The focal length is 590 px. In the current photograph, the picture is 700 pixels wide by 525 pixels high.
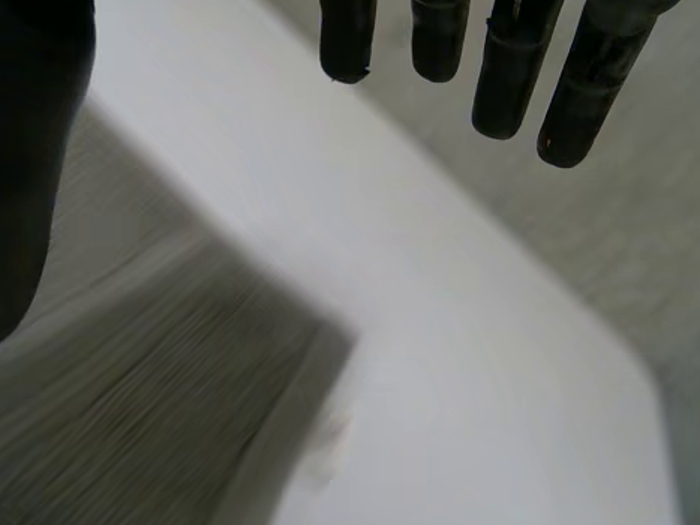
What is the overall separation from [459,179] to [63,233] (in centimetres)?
45.9

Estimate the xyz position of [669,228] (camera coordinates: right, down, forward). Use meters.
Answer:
(0.311, -0.033, 0.587)

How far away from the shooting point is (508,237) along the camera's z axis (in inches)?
24.73

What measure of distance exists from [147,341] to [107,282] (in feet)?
0.11

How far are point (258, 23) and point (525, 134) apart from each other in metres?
0.29

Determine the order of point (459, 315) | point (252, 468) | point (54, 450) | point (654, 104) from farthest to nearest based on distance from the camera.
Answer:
point (654, 104) > point (459, 315) > point (252, 468) > point (54, 450)

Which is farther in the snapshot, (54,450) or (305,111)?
(305,111)

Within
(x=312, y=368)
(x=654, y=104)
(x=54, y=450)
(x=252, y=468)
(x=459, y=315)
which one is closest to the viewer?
(x=54, y=450)

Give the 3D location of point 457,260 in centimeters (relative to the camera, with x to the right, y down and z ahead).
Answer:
(9.1, -0.2, 50.4)

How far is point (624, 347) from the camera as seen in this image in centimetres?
63.7

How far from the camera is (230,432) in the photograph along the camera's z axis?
24.2cm

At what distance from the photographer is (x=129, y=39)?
40.2 centimetres

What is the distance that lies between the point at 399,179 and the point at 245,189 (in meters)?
0.21

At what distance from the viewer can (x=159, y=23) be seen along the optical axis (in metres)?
0.45

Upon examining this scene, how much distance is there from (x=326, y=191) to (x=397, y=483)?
0.22 meters

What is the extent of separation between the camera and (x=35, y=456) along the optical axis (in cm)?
18.6

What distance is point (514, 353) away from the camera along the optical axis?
456mm

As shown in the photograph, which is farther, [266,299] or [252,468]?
[266,299]

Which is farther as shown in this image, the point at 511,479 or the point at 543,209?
the point at 543,209

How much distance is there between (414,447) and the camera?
0.31m

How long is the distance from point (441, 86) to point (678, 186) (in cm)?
24.6

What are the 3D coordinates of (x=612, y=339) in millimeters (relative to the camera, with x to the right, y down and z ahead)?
(276, 82, 629)

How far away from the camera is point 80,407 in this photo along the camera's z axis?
20.7 cm
